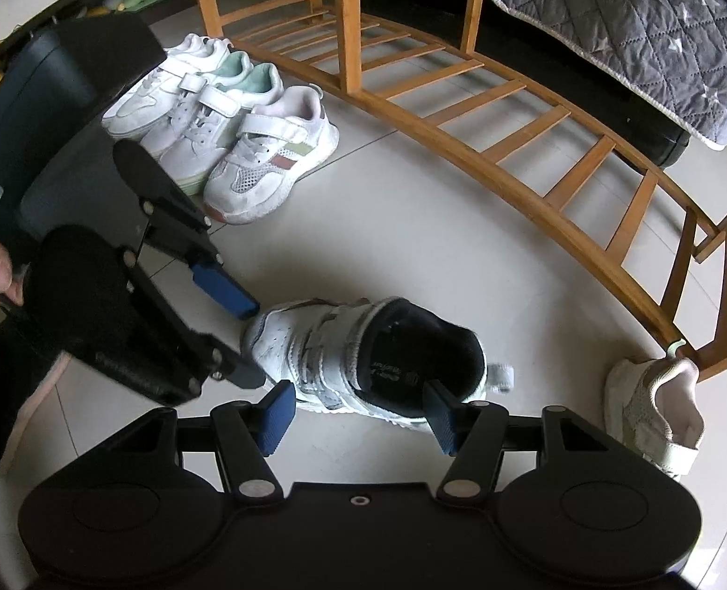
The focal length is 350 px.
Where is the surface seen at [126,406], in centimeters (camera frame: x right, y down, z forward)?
(-19.1, 8.9, 22.4)

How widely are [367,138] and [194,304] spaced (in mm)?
250

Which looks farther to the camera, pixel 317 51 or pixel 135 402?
pixel 317 51

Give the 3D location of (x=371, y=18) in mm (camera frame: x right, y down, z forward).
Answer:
(15, -478, 465)

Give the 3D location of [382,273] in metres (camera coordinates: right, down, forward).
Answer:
(0.015, -0.017, 0.278)

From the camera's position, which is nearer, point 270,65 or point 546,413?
point 546,413

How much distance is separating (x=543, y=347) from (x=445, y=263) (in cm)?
10.5

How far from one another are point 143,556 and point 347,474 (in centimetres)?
18.9

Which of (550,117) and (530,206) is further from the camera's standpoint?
(550,117)

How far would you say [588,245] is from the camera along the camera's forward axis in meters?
0.217

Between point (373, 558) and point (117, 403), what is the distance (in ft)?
0.920

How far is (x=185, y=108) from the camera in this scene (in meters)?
0.330

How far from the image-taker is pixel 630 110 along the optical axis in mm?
322

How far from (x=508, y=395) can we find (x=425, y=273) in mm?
115

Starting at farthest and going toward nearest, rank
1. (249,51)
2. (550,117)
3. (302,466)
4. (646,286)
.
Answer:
(249,51) > (550,117) > (646,286) > (302,466)

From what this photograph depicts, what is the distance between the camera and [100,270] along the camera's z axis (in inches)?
3.92

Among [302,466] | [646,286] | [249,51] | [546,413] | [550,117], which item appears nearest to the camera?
[546,413]

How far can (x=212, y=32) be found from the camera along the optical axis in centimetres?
43.4

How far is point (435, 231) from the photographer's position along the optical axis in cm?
29.8

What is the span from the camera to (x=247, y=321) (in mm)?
252

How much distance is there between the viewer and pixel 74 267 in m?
0.089

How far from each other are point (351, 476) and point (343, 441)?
25 mm

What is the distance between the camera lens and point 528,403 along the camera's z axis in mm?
223
